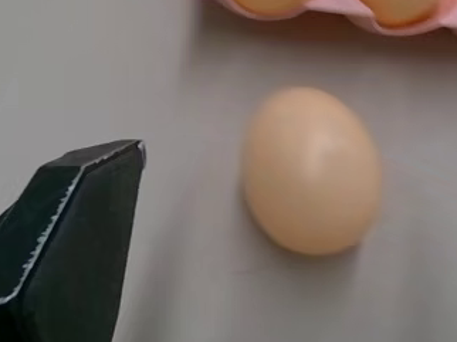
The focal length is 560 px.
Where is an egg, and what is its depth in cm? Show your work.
Location: (311, 173)
Endpoints: (311, 88), (311, 254)
Span in the image = 254 - 88 = 166 px
Real span ≈ 4.6 cm
Distance = focal length * real span / span in the image = 560 * 4.6 / 166 = 15.5 cm
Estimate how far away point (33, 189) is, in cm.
7.0
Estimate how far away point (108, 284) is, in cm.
8.1
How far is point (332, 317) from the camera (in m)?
0.157
